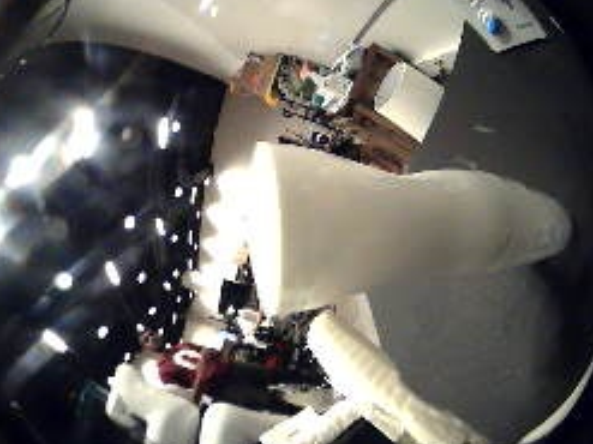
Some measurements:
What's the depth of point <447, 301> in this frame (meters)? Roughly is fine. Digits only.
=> 0.19
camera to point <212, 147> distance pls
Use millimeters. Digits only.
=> 5868
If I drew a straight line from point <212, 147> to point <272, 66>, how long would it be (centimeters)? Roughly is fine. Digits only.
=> 525
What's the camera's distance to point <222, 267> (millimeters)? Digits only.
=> 7048
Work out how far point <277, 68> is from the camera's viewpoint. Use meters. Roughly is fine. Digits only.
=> 1.51
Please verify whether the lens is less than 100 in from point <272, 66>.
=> yes
